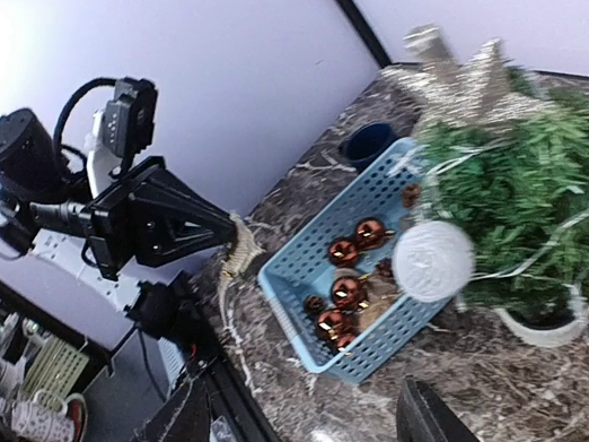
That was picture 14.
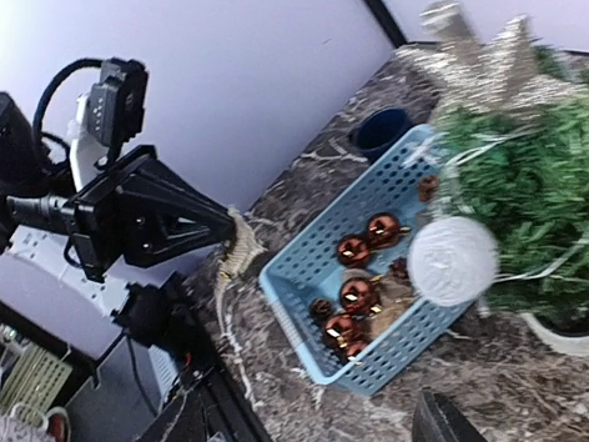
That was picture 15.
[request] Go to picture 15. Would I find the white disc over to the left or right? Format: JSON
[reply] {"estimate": "right"}
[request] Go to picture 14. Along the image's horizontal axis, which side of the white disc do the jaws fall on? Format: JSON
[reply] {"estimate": "left"}
